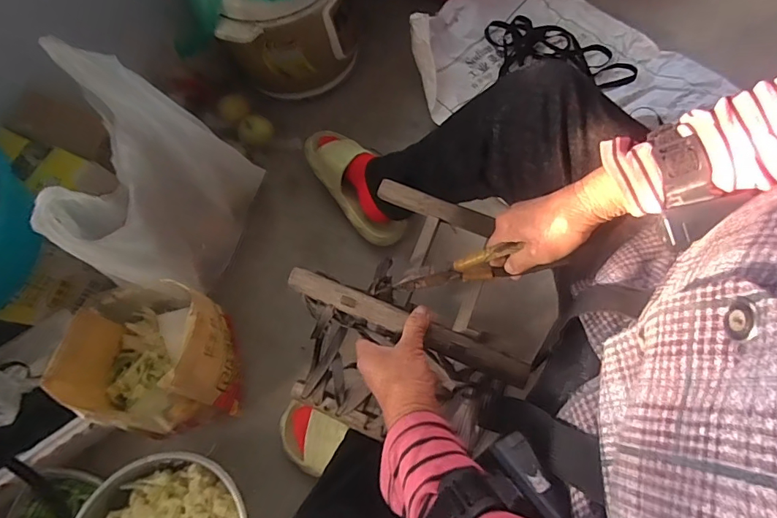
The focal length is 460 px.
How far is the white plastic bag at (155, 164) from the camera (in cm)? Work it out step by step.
Edge pixels: (39, 38), (264, 177)
True size ≈ 39.8 cm
Size in pixels = √((264 - 39)² + (177 - 38)²) = 264 px
Distance from the camera = focal length · true size / size in pixels = 460 · 39.8 / 264 = 69.3 cm
